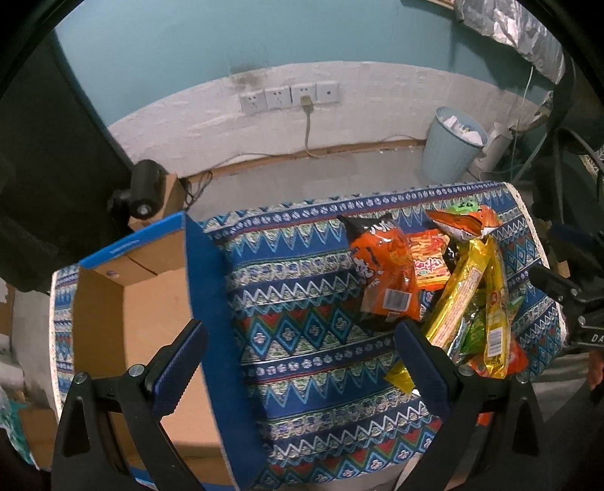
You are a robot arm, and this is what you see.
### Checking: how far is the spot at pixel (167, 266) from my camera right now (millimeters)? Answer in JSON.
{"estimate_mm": 325}

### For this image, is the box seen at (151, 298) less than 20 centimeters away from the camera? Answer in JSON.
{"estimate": false}

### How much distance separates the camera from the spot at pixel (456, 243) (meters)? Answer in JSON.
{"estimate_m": 0.294}

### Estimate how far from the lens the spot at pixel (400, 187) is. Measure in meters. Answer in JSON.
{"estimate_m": 0.829}

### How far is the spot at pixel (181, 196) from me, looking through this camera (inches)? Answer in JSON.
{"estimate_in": 33.0}

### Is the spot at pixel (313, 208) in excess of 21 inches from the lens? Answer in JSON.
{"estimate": false}

